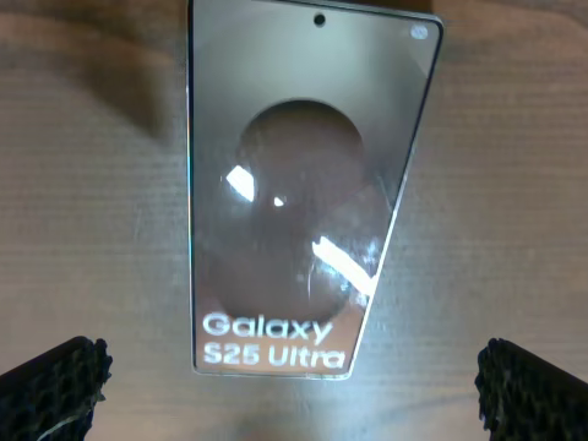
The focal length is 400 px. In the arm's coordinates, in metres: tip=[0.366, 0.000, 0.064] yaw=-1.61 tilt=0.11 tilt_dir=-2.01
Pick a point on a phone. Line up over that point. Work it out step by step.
Phone: pixel (303, 195)
Going straight down, the gripper lands at: (275, 229)
Gap right in the image ≈ 0.009 m
Gap up in the image ≈ 0.014 m
Image right, in the arm's axes = (cos(yaw), sin(yaw)) = (cos(-1.61), sin(-1.61)) = (-0.039, -0.999)
Image up, in the arm's axes = (-sin(yaw), cos(yaw)) = (0.999, -0.039)
Move = gap right × image right + gap up × image up = 0.009 × (-0.039, -0.999) + 0.014 × (0.999, -0.039) = (0.014, -0.010) m
Goal = tip + move = (0.366, 0.000) + (0.014, -0.010) = (0.380, -0.010) m
Length of the move = √(0.014² + (-0.010)²) = 0.017 m
Lined up already (within 0.02 m)? 0.017 < 0.02, so yes
